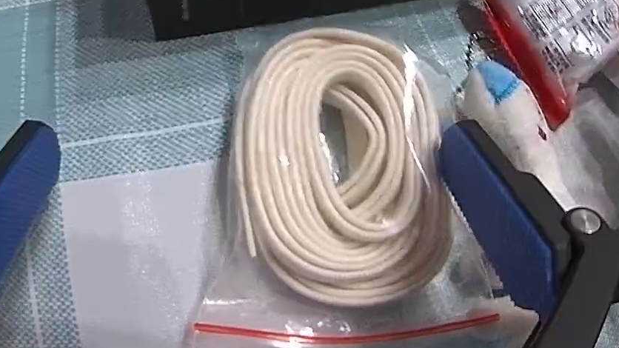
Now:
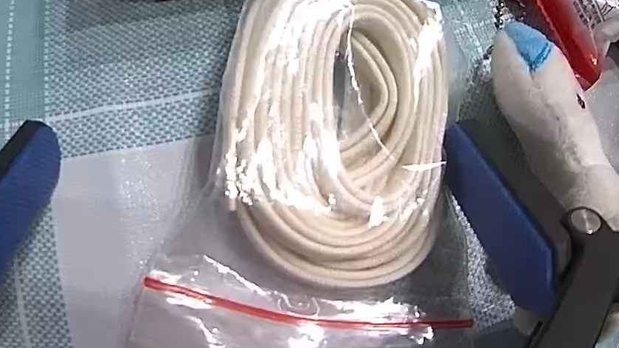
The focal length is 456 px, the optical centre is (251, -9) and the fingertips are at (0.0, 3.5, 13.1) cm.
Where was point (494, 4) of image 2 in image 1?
[465, 42]
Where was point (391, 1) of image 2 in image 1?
[375, 58]
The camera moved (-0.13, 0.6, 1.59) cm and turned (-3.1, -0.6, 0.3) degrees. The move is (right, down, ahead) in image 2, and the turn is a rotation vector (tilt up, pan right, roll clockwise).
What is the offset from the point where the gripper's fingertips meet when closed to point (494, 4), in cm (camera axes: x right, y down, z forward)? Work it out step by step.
In image 1: (465, 42)
Lens distortion: too large to triangulate
Estimated depth ≈ 14.4 cm
Right of the camera ≈ 8.5 cm
Down from the camera ≈ 0.4 cm
Offset = (right, down, depth) - fingertips = (8.5, 0.4, 14.4) - (0.0, 3.5, 13.1) = (8.5, -3.1, 1.3) cm
If I closed now, would that point be between the fingertips? no
